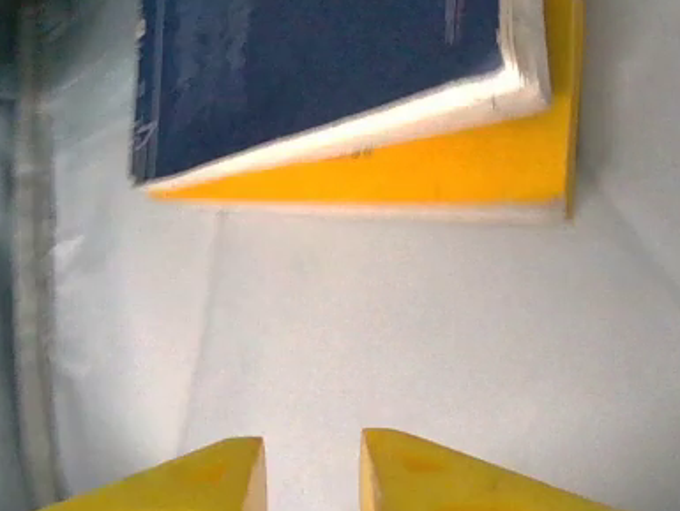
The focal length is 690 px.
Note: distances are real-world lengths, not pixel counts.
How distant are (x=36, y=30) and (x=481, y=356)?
0.841 feet

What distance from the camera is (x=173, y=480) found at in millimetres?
78

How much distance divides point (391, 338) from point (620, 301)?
0.225ft

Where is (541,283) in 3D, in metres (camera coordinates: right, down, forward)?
(0.054, 0.007, 0.188)

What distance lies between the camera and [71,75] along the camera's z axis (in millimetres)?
314

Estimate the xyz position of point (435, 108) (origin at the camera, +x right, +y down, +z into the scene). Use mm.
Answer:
(21, -33, 152)

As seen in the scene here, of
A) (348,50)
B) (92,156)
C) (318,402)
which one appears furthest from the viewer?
(92,156)

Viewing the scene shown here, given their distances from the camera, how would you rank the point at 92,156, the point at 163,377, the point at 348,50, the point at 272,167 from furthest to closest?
1. the point at 92,156
2. the point at 163,377
3. the point at 272,167
4. the point at 348,50

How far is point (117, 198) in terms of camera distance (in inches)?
12.01

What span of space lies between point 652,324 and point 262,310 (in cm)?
12.9

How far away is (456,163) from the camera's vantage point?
0.166 meters

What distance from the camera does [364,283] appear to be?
0.732 feet

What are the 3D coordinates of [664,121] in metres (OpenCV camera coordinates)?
(0.074, -0.031, 0.159)

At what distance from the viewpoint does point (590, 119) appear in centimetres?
16.9

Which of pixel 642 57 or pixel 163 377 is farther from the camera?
pixel 163 377

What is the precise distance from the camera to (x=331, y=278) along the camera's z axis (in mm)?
231

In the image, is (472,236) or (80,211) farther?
(80,211)

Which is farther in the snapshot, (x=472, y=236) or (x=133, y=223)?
(x=133, y=223)

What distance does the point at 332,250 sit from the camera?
0.232m

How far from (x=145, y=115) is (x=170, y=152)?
0.021m

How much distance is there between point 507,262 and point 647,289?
1.47 inches

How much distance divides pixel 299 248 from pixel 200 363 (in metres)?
0.062

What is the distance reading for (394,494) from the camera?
75 millimetres
